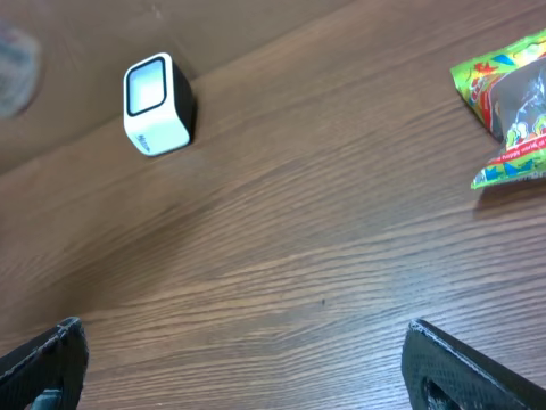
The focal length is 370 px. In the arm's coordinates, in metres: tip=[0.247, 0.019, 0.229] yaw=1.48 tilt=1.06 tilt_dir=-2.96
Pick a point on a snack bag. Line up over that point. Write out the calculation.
Snack bag: at (532, 87)
Spot straight below the gripper: (379, 406)
Gap right in the picture: about 0.159 m
Gap up in the picture: about 0.204 m
Picture right, in the arm's axes = (cos(yaw), sin(yaw)) = (cos(1.48), sin(1.48)) = (0.091, 0.996)
Picture up, in the arm's axes = (-sin(yaw), cos(yaw)) = (-0.996, 0.091)
Move = gap right * picture right + gap up * picture up = 0.159 * (0.091, 0.996) + 0.204 * (-0.996, 0.091) = (-0.189, 0.177) m
Target = tip + move = (0.247, 0.019) + (-0.189, 0.177) = (0.058, 0.196) m
Length of the move = sqrt((-0.189)^2 + 0.177^2) = 0.259 m
Lined up before moving (within 0.02 m)? 0.259 >= 0.02, so no
